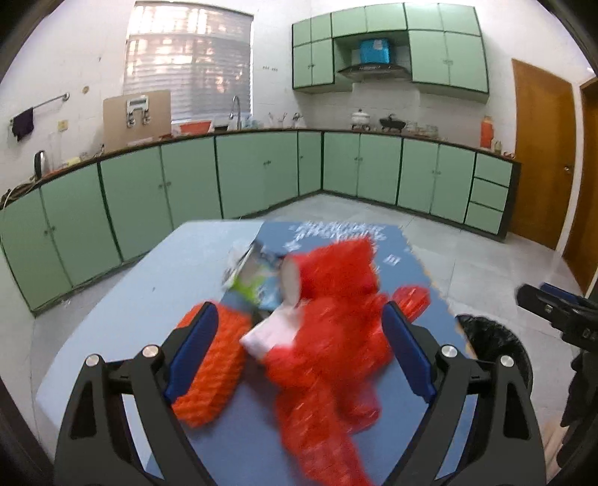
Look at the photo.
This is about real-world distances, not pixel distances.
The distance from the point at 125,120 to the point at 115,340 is 65.1in.
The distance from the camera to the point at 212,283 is 13.3in.
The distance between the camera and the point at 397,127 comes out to 80.8in.
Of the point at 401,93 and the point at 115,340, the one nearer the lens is the point at 115,340.
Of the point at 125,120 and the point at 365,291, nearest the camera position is the point at 365,291.
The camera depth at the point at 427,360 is 2.6in.
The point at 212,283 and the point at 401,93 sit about 113.6in from each other.
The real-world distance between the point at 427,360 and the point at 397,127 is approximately 101.1in.
